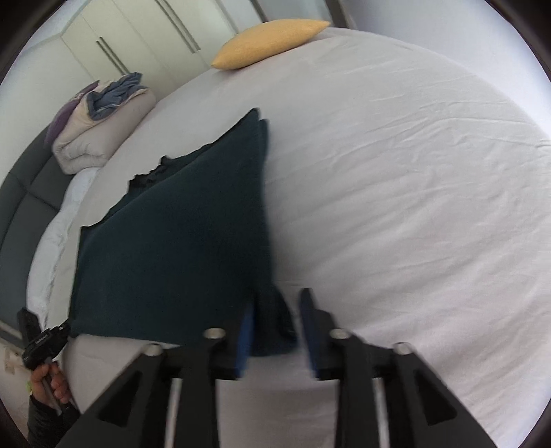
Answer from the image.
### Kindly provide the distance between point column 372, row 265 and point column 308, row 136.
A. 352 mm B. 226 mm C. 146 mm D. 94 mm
C

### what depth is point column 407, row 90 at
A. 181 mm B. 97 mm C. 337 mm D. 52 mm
A

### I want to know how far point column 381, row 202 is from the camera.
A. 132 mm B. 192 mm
A

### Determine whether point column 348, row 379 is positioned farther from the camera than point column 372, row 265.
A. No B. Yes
A

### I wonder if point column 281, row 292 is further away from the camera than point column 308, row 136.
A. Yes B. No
B

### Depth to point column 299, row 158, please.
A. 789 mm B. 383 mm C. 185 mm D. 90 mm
C

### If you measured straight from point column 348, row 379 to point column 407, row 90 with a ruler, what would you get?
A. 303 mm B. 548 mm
A

